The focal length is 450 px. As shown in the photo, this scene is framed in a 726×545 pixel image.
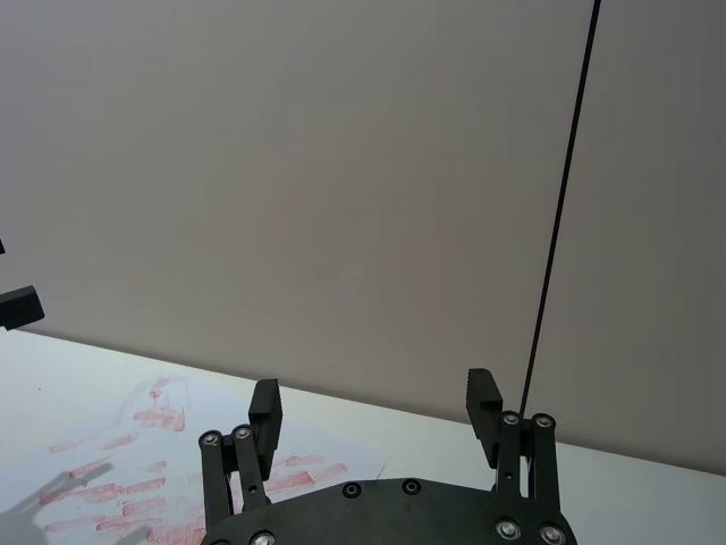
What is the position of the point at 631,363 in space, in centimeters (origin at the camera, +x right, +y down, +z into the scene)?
(24.8, 8.5, 41.3)

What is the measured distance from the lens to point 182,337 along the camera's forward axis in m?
0.55

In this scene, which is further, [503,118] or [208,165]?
[208,165]

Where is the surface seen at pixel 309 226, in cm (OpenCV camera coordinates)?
(-5.8, -4.8, 46.1)

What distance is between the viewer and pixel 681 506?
0.38 metres

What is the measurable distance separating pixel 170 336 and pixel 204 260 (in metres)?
0.12

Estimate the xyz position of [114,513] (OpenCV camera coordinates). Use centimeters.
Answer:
(-20.2, 19.4, 35.5)

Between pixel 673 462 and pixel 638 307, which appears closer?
pixel 638 307

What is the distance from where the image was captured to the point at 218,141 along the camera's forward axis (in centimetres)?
46.2

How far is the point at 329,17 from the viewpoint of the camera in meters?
0.40

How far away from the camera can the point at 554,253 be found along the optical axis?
0.40 metres

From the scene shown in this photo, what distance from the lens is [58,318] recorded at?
594 millimetres

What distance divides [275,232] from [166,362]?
232 millimetres

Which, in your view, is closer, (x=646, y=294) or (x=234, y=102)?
(x=646, y=294)

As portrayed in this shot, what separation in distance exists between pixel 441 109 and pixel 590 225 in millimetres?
166

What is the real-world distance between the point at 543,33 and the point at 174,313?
0.48m

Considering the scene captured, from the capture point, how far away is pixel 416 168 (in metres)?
0.41

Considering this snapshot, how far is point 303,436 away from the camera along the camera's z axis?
0.44 m

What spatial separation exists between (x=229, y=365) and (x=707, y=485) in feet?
1.66

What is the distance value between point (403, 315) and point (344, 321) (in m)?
0.07

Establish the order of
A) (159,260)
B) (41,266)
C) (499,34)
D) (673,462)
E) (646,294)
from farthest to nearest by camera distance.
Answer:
(41,266) → (159,260) → (673,462) → (646,294) → (499,34)

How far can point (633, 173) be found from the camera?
0.37 m

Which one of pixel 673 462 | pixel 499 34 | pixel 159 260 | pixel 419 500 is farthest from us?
pixel 159 260
